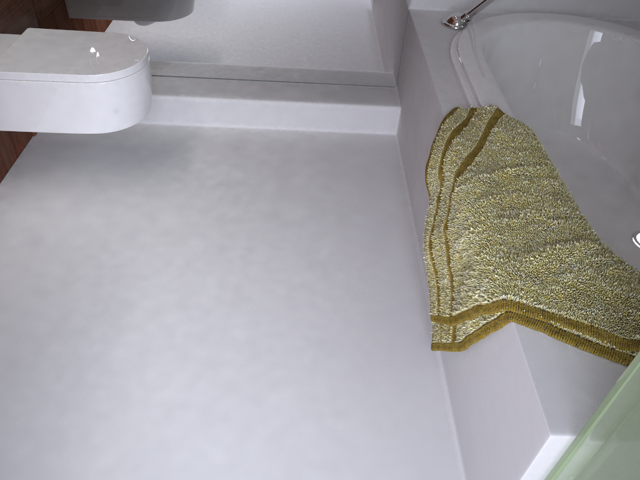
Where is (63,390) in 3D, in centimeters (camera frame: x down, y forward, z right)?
(37, 137, -63)

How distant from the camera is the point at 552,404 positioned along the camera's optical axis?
0.89m

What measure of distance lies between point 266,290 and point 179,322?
27cm

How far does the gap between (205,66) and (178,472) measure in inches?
64.2

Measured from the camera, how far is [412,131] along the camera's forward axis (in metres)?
2.00

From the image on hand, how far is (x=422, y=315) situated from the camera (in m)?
1.60

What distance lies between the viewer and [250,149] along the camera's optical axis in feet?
7.16

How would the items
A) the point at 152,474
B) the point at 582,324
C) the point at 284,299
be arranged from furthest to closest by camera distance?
the point at 284,299
the point at 152,474
the point at 582,324

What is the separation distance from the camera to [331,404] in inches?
54.3

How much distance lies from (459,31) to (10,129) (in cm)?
157

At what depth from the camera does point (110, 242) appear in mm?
1758

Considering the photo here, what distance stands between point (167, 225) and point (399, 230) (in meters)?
0.78

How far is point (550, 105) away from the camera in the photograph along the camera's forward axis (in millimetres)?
2176

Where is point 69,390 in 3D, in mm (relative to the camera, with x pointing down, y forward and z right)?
(371, 1368, -618)

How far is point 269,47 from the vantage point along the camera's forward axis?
2.23 m

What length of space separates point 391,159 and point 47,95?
1226 millimetres

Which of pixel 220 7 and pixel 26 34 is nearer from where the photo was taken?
pixel 26 34

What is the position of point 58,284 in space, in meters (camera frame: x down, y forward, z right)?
(0.13, 1.62, -0.76)

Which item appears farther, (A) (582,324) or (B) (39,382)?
(B) (39,382)

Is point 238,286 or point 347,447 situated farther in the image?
point 238,286

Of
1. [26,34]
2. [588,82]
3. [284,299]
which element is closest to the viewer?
[284,299]

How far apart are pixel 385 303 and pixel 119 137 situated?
1.29 meters

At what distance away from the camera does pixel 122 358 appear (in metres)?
1.44
